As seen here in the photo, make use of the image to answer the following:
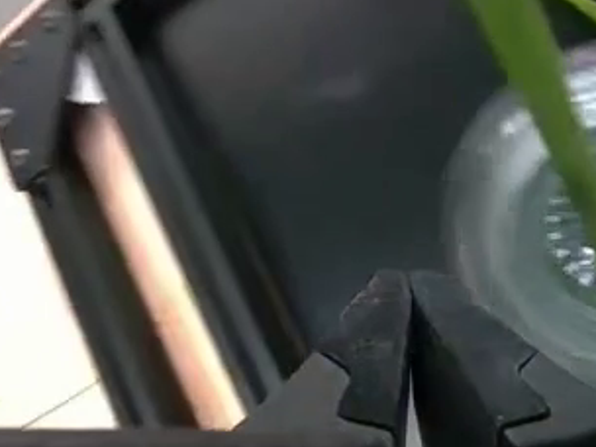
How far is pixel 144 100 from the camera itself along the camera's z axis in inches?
9.62

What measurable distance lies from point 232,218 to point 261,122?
0.04m

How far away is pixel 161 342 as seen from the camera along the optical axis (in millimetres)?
251

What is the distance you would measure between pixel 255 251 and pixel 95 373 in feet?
0.28

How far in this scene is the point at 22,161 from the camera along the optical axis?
0.27 metres

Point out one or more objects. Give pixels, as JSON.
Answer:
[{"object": "stem", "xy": [547, 130]}]

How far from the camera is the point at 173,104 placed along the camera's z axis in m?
0.25

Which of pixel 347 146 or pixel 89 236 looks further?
pixel 89 236

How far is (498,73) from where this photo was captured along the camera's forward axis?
0.634ft

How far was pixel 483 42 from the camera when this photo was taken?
0.20 metres

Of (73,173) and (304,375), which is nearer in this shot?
(304,375)

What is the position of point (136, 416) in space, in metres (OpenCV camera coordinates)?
(-0.059, 0.071, 0.243)

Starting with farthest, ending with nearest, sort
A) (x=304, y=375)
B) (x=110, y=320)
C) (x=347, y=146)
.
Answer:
(x=110, y=320) > (x=347, y=146) > (x=304, y=375)

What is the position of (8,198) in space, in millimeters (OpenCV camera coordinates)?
(-123, -11, 282)

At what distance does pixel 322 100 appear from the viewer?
222 millimetres

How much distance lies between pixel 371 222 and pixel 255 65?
0.07 m

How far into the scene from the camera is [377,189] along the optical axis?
0.21 meters
